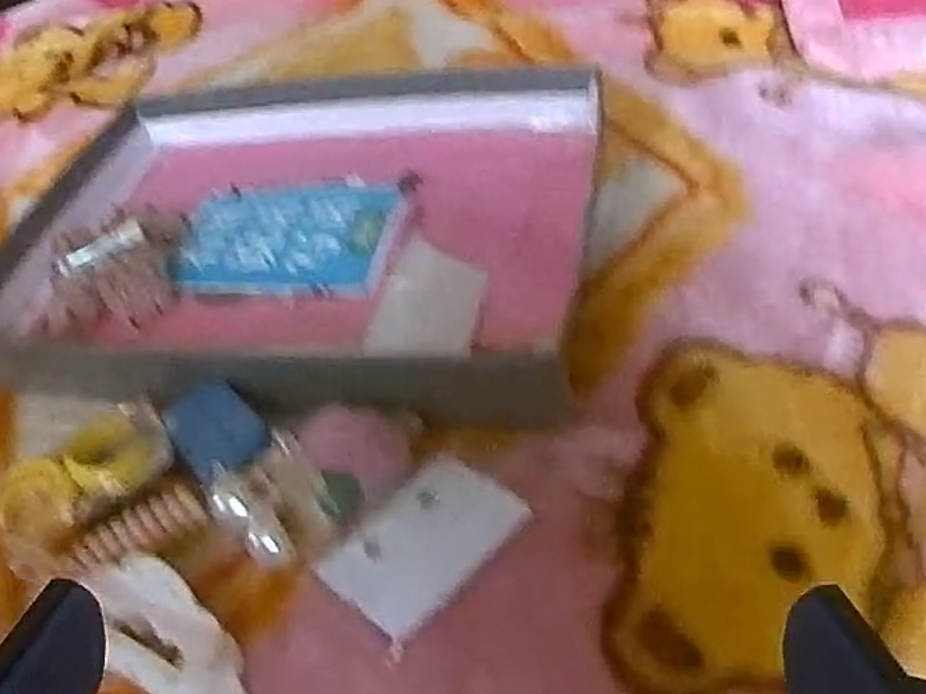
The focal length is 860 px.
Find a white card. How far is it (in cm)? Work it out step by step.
Pixel: (447, 521)
Endpoints: (356, 610), (486, 479)
Size in pixels = sqrt((486 - 356)**2 + (610 - 479)**2) = 185 px
Physical size ~ 6.2 cm
Depth = focal length * physical size / size in pixels = 860 * 6.2 / 185 = 28.8 cm
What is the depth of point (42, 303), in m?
0.44
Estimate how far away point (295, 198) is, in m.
0.46
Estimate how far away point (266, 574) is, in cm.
28.7
